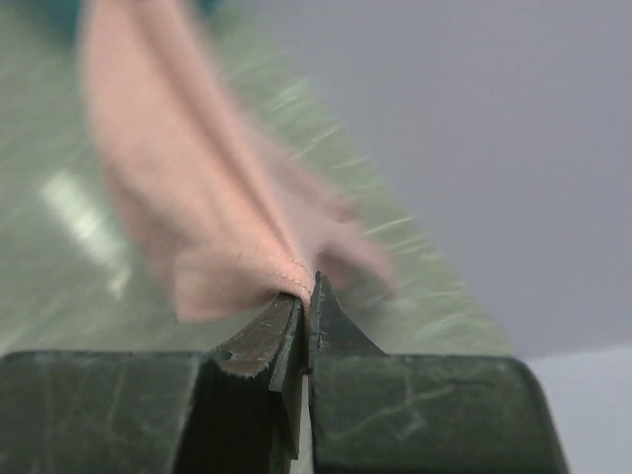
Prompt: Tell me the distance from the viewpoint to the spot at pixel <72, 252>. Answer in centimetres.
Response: 49.3 centimetres from the camera.

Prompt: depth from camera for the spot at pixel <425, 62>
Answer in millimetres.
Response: That's 629 millimetres.

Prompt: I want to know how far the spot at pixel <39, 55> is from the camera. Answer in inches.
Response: Around 22.4 inches.

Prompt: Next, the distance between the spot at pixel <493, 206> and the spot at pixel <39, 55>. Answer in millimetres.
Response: Estimated: 753 millimetres.

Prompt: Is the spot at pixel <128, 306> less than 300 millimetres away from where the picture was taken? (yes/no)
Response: no

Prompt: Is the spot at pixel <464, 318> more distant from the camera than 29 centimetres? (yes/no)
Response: yes

